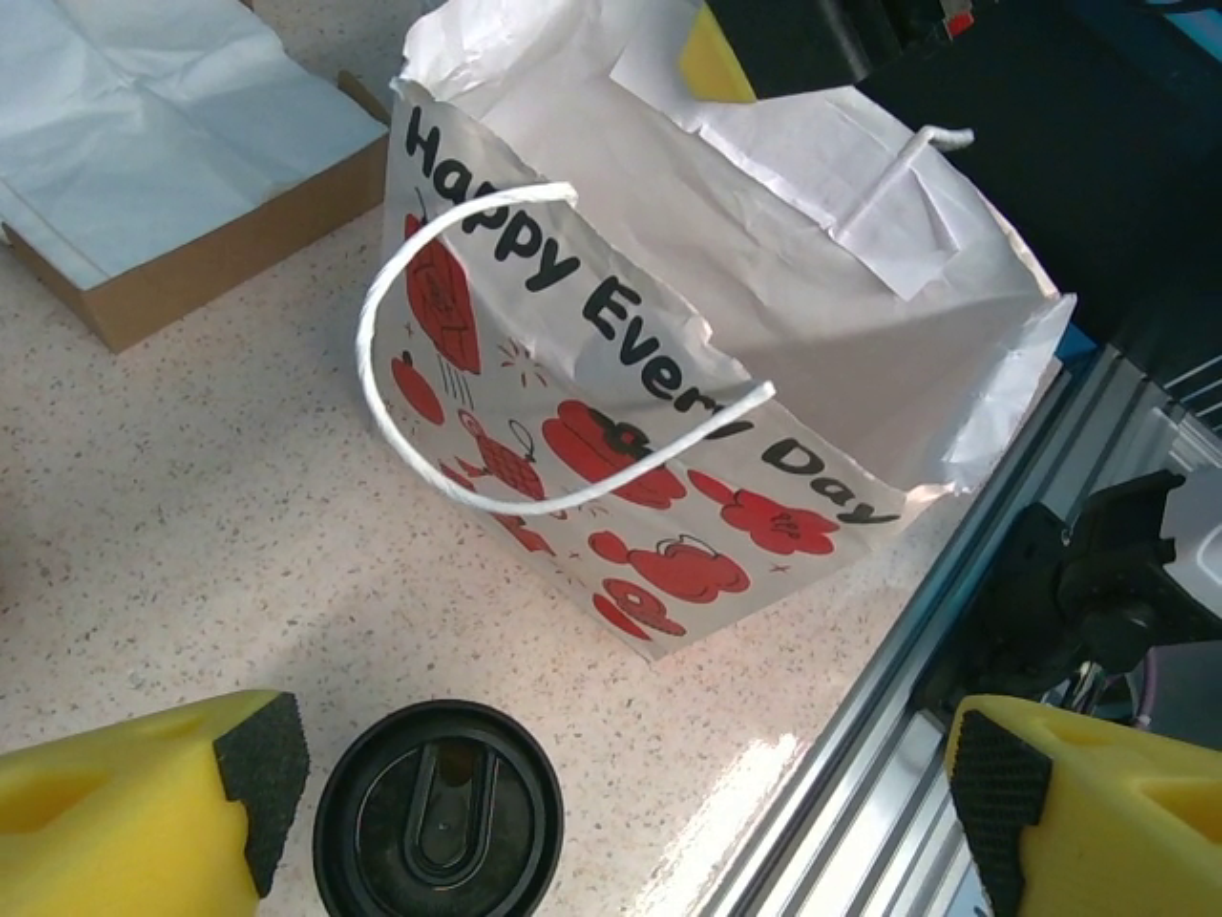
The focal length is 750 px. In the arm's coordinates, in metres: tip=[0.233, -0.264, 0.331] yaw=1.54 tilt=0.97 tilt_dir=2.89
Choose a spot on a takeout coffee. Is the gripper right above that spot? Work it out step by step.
Takeout coffee: at (436, 810)
Going straight down, the gripper lands at: (452, 792)
Gap right in the picture ≈ -0.005 m
Gap up in the picture ≈ -0.006 m
Picture right, in the arm's axes = (cos(yaw), sin(yaw)) = (cos(1.54), sin(1.54)) = (0.031, 1.000)
Picture up, in the arm's axes = (-sin(yaw), cos(yaw)) = (-1.000, 0.031)
Move = gap right × picture right + gap up × picture up = -0.005 × (0.031, 1.000) + (-0.006) × (-1.000, 0.031) = (0.006, -0.005) m
New position = tip + move = (0.233, -0.264) + (0.006, -0.005) = (0.239, -0.269) m
Distance to move = √(0.006² + (-0.005)²) = 0.008 m
Lined up (within 0.02 m)? 0.008 < 0.02, so yes
